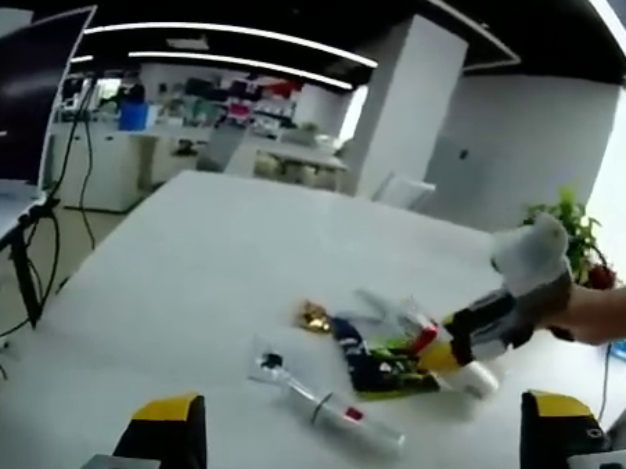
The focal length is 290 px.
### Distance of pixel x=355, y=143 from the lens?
About 299.0 centimetres.

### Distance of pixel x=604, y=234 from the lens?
About 143.8 centimetres.

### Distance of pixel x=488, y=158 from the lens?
About 267.6 centimetres.

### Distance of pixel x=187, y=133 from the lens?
About 246.2 centimetres.

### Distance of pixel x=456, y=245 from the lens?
About 97.2 centimetres.

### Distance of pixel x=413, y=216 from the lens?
About 124.2 centimetres.

